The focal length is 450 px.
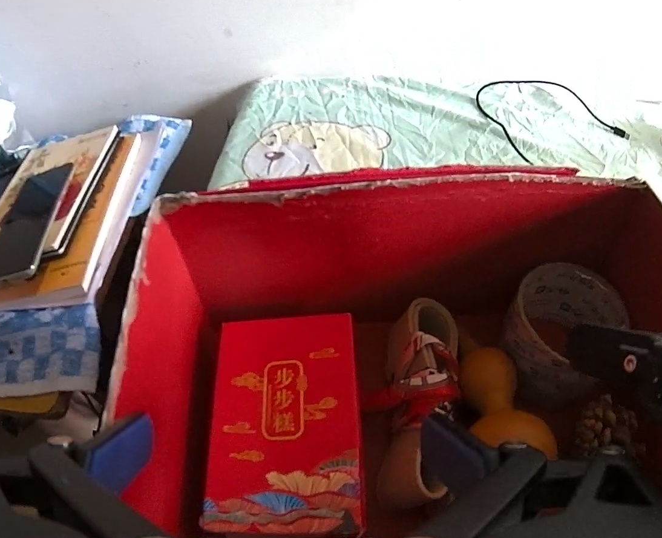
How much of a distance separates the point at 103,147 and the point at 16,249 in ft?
0.550

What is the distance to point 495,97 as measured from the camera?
53.5cm

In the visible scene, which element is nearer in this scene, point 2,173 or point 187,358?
point 187,358

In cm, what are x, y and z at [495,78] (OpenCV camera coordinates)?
(23.4, -26.9, 56.7)

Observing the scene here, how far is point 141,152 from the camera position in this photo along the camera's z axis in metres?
0.496

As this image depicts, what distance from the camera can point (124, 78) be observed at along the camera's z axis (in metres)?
0.576

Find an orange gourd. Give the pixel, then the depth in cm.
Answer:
(497,390), 24.3 cm

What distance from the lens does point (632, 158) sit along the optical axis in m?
0.453

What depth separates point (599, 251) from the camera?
0.884 feet

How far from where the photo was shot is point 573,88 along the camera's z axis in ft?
1.826

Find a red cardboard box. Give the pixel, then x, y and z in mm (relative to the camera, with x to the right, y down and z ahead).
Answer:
(167,330), at (-82, 30, 217)

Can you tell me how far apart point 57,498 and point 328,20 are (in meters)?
0.589

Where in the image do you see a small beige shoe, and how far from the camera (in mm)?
[425,342], 249 mm

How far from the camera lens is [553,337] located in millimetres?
300

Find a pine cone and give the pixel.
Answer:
(606, 426)

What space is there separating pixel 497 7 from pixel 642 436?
0.518 metres

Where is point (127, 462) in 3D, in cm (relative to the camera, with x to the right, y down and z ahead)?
(-5.6, 5.3, 10.8)

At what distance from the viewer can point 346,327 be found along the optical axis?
0.263m

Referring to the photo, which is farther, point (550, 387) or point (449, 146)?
point (449, 146)

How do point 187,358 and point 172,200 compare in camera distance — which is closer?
point 172,200

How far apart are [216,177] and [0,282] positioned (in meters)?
0.251
